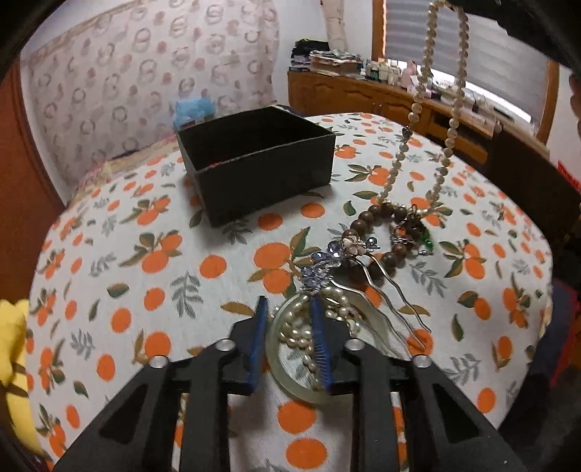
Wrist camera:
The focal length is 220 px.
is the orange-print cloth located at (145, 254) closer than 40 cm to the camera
yes

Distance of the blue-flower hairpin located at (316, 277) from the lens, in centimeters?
14.6

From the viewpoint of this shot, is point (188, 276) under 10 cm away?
no

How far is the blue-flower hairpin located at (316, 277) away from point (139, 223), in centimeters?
18.7

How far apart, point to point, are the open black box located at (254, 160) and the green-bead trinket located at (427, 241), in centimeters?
16.2

